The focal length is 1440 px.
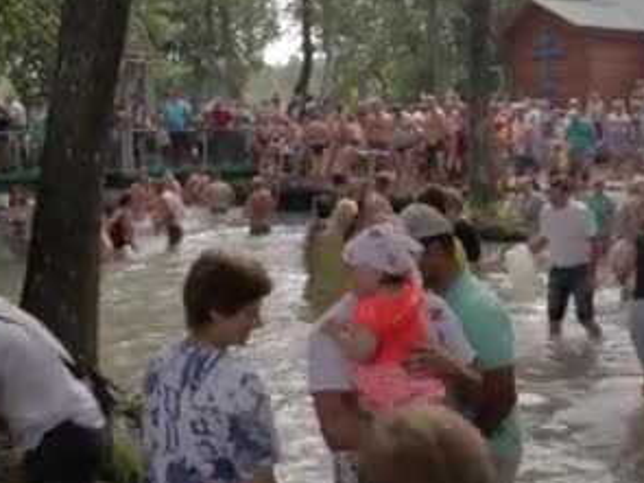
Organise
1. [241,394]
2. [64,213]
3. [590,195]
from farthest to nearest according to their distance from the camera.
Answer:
[590,195], [64,213], [241,394]

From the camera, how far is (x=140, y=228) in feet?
77.8

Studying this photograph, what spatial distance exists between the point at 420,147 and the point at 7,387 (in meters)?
23.8

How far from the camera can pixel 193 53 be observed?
55670mm

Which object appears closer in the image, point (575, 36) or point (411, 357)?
point (411, 357)

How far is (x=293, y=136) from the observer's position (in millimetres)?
31710

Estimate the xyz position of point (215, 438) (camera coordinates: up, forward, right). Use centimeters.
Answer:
(-61, 449, -33)

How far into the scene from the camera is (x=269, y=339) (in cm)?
1432

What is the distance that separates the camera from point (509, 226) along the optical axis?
22719mm

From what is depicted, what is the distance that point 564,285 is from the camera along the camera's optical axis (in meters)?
13.3

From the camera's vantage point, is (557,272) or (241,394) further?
(557,272)

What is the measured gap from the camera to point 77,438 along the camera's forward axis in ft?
17.5

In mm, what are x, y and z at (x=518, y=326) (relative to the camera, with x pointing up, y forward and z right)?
(-876, 14758, 2019)

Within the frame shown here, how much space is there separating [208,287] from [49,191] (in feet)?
16.0

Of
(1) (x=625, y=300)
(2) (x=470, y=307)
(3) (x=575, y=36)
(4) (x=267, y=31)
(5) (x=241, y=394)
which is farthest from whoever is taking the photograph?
(4) (x=267, y=31)

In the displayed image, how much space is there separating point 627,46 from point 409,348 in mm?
39564

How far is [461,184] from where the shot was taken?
27.8 m

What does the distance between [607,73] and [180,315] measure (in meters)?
28.8

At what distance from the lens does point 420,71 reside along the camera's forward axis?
57.5 metres

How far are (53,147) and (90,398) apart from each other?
3946mm

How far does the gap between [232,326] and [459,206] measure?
443 cm

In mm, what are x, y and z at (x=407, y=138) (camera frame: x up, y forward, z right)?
(2051, 28829, 1702)

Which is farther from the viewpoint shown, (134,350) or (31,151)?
(31,151)
